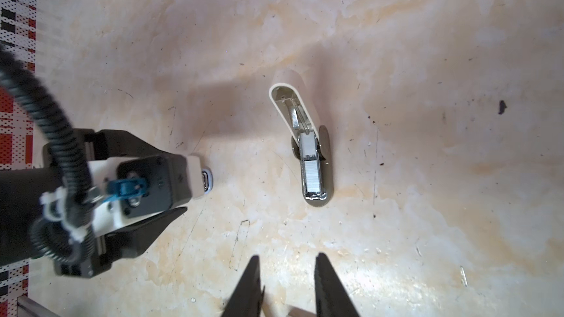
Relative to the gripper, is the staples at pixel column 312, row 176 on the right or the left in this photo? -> Right
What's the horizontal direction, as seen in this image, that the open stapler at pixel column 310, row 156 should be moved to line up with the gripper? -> Left
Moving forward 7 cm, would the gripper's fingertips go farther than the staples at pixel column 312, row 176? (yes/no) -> No
